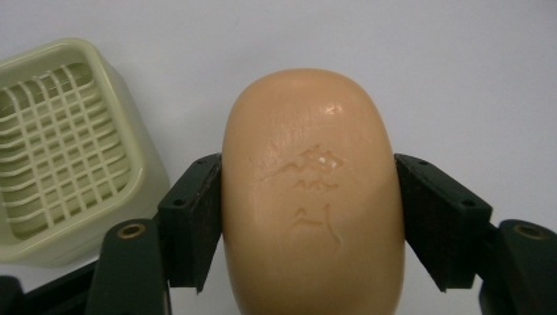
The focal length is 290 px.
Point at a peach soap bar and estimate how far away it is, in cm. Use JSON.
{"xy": [314, 229], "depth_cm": 7.5}
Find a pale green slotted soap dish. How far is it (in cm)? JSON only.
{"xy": [84, 179], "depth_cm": 16.2}
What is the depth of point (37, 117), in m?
0.176
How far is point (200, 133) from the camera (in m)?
0.190
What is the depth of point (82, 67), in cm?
18.4
